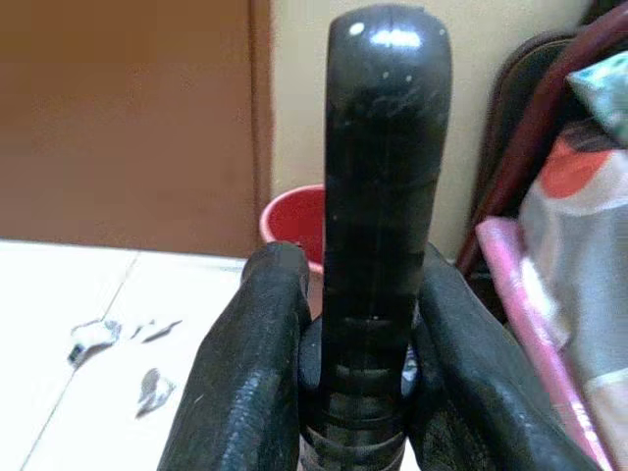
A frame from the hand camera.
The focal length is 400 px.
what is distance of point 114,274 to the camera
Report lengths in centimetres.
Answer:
Maybe 102.3 centimetres.
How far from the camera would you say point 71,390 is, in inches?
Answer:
Looks like 31.5 inches.
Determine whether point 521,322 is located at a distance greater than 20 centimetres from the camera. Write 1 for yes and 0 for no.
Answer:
1
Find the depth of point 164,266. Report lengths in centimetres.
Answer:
Approximately 105.4 centimetres.
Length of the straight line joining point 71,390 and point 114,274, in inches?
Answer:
Close to 12.1 inches.
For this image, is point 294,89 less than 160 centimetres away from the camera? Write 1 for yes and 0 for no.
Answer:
1
